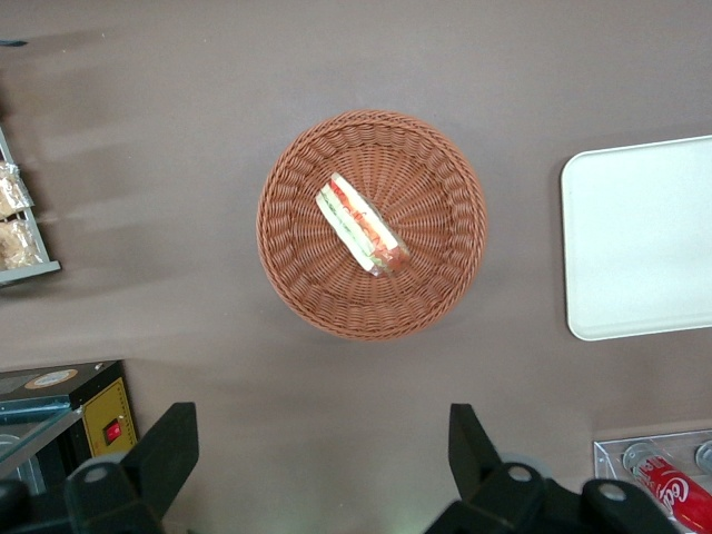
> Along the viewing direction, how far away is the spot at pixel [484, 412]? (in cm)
65.1 cm
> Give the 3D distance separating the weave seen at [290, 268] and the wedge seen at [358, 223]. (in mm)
135 mm
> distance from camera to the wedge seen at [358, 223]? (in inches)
19.9 in
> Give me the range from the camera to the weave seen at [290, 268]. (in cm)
58.9 cm
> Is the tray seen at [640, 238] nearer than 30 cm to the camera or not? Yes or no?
No
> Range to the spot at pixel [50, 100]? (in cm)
58.3 cm
